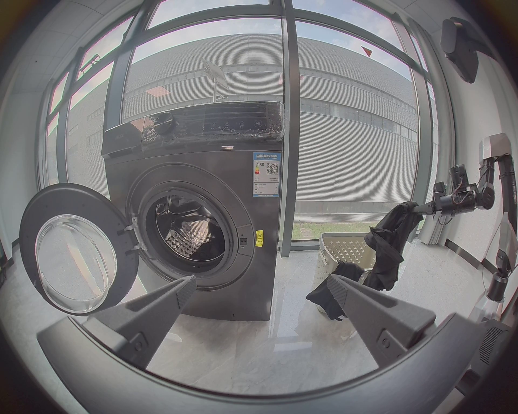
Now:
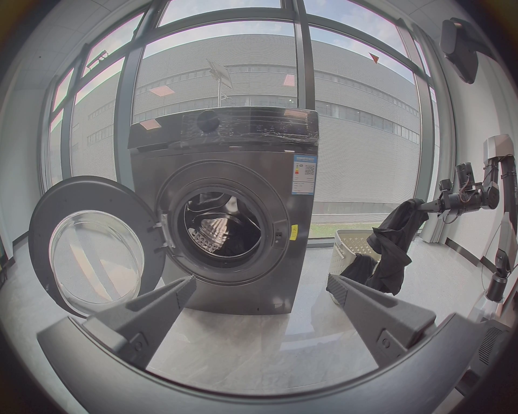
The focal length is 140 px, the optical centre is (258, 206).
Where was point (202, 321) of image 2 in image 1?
[180, 324]
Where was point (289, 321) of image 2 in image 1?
[268, 328]
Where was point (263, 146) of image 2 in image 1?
[219, 145]
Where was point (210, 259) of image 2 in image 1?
[181, 262]
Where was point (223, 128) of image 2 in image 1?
[178, 129]
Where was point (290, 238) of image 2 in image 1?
[255, 244]
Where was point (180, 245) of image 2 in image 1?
[151, 248]
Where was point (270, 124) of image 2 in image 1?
[225, 121]
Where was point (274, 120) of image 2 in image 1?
[229, 116]
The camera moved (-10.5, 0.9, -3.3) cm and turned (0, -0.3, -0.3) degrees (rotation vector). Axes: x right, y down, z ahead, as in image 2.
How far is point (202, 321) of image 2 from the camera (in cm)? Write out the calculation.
In image 1: (180, 324)
Lens distortion: too large to triangulate
Depth ≈ 52.5 cm
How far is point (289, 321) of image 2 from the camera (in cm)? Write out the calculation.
In image 1: (268, 328)
Lens distortion: too large to triangulate
Depth ≈ 54.8 cm
